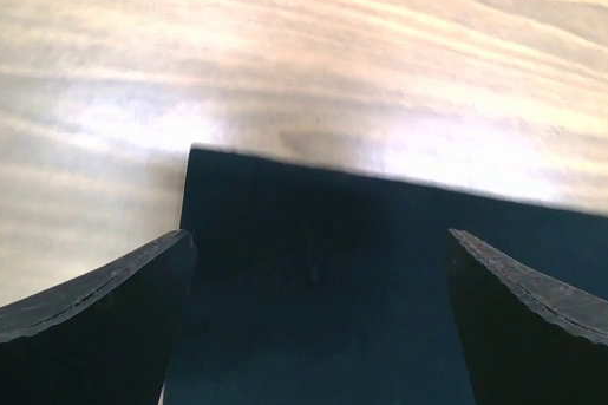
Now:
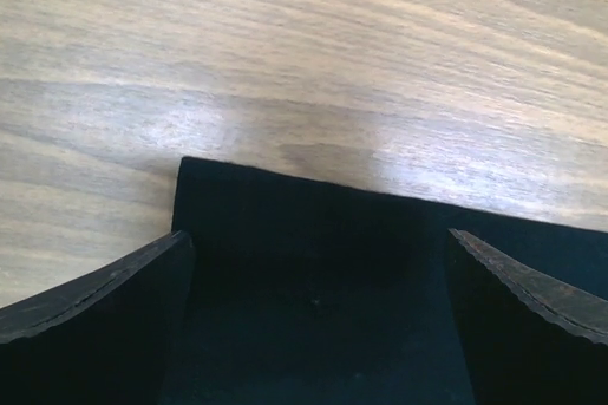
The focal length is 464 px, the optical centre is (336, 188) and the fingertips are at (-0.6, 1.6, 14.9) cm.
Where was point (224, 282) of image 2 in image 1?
[231, 258]
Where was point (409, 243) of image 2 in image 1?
[396, 221]
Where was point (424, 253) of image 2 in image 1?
[411, 230]
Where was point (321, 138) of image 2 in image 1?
[316, 126]
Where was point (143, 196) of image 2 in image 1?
[157, 180]
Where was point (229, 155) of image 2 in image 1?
[233, 142]
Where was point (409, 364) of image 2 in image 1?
[399, 333]
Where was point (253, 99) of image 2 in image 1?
[255, 92]
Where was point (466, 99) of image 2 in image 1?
[445, 91]
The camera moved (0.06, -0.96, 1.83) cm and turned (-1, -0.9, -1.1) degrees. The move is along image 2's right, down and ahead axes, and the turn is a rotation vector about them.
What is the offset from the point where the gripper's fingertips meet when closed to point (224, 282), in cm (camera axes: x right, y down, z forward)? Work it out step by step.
Match in image 1: (231, 258)
Lens distortion: small
Corrected for the turn = (231, 258) rotated by (1, 0.9, 1.1) degrees = (238, 248)
Shift in y = 248 - 282 = -34 px
Pixels from centre = 248 - 188 = 60 px
Depth = (focal length × move down - pixels from centre × move ahead) / shift = (464 × (-0.96) - 60 × 1.83) / (-34) = (-445.44 - 109.8) / (-34) = -555.24 / (-34) = 16.3 cm
Right of the camera = (x - centre x) × depth / focal length = (224 - 336) × 16.3 / 464 = -3.9 cm
Down from the camera = (y - centre y) × depth / focal length = (282 - 188) × 16.3 / 464 = 3.3 cm
From the fingertips = (right, down, depth) - fingertips = (-3.9, 3.3, 16.3) - (-0.6, 1.6, 14.9) = (-3.3, 1.7, 1.4) cm
If I closed now, would that point be between the fingertips? no
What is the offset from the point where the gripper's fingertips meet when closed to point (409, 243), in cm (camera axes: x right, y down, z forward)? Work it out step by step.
Match in image 1: (396, 221)
Lens distortion: small
Corrected for the turn = (396, 221) rotated by (1, 0.9, 1.1) degrees = (403, 214)
Shift in y = 214 - 243 = -29 px
Pixels from centre = 214 - 188 = 26 px
Depth = (focal length × move down - pixels from centre × move ahead) / shift = (464 × (-0.96) - 26 × 1.83) / (-29) = (-445.44 - 47.58) / (-29) = -493.02 / (-29) = 17.0 cm
Right of the camera = (x - centre x) × depth / focal length = (409 - 336) × 17.0 / 464 = 2.7 cm
Down from the camera = (y - centre y) × depth / focal length = (243 - 188) × 17.0 / 464 = 2.0 cm
From the fingertips = (right, down, depth) - fingertips = (2.7, 2.0, 17.0) - (-0.6, 1.6, 14.9) = (3.3, 0.4, 2.1) cm
If I closed now, would that point be between the fingertips? no
